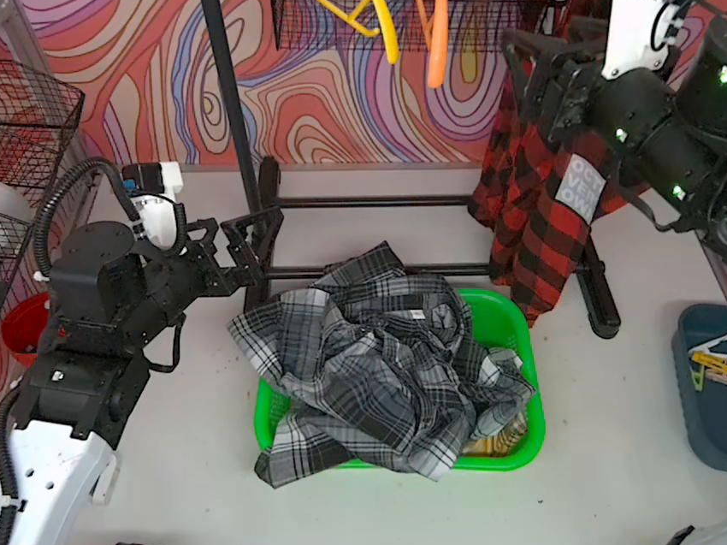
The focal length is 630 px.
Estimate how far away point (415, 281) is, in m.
0.89
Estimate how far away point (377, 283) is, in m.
0.89
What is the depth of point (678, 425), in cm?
90.7
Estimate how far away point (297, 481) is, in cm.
74.5
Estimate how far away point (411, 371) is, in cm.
81.9
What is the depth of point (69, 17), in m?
1.01
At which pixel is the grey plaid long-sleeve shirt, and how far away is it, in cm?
(377, 364), 76.9 cm
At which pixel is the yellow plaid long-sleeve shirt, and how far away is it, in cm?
(490, 446), 83.8 cm
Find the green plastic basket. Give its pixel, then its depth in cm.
(500, 321), 92.2 cm
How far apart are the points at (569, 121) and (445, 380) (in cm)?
44.6
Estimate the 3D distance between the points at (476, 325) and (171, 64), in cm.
67.9
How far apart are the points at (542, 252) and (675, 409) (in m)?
0.35
